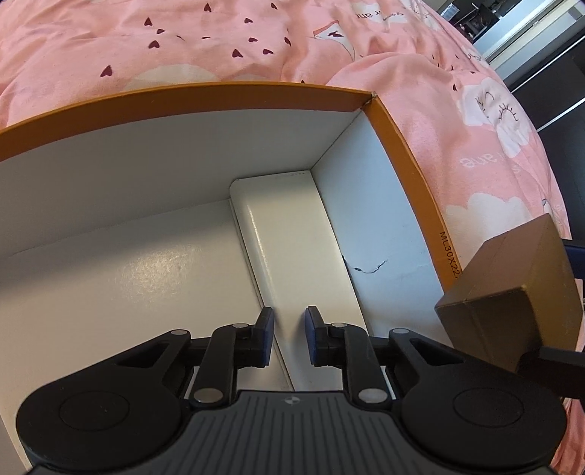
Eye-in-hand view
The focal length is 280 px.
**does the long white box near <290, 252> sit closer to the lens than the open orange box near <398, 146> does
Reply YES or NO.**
NO

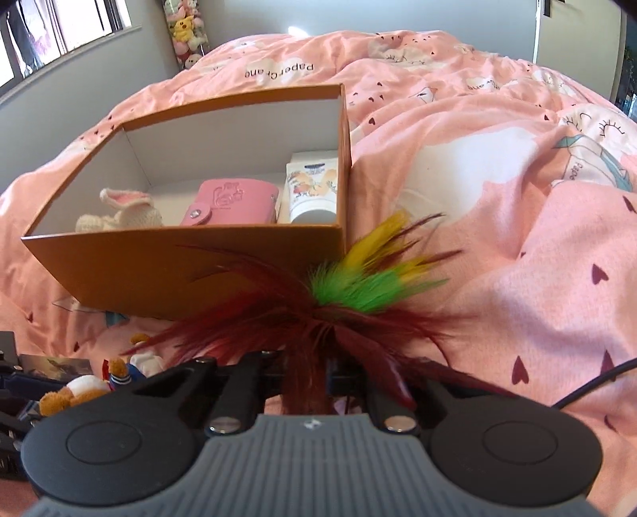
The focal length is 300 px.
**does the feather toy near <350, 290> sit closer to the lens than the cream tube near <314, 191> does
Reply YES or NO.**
YES

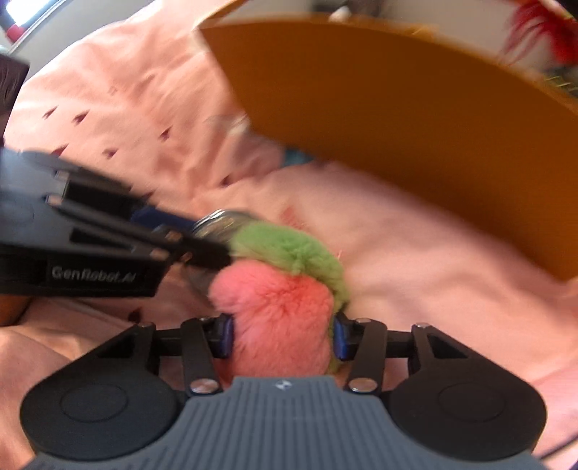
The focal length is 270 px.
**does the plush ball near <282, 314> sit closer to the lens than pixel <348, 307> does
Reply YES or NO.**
YES

